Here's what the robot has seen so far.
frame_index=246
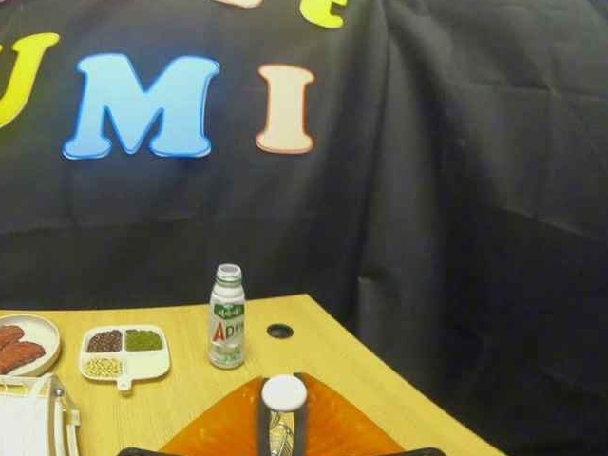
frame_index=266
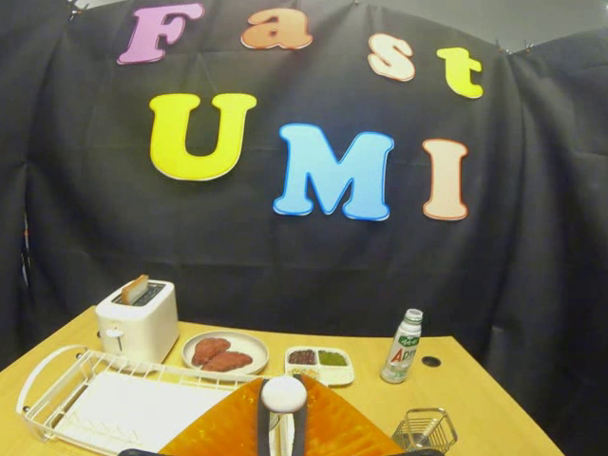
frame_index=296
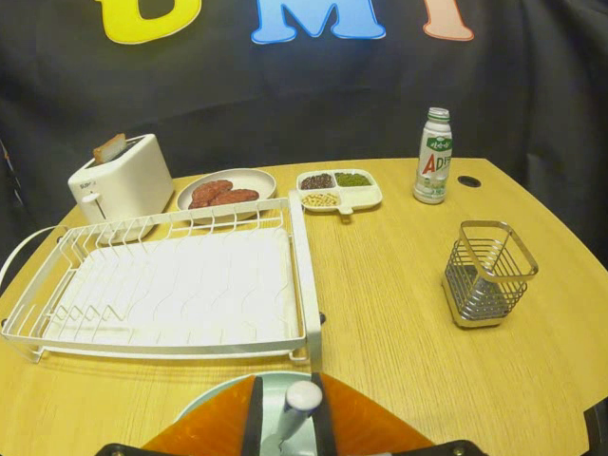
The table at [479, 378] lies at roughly 23.3 cm from the camera.
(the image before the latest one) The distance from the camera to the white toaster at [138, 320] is 47.4 cm.
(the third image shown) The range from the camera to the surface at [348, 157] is 84.0 cm.
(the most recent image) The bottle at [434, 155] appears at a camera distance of 48.3 cm.
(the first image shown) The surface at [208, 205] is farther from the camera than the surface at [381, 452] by 67.2 cm.
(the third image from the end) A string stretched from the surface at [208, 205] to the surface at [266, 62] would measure 49.5 cm.
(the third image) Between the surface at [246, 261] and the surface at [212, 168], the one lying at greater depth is the surface at [212, 168].
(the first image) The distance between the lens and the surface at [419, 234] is 83.9 cm.
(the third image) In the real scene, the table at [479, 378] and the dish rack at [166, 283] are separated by 39.3 cm, point to point.
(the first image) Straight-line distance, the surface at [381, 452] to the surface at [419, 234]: 83.0 cm.
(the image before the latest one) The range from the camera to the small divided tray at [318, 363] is 61.8 cm.
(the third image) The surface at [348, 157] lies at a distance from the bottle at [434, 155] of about 37.8 cm.
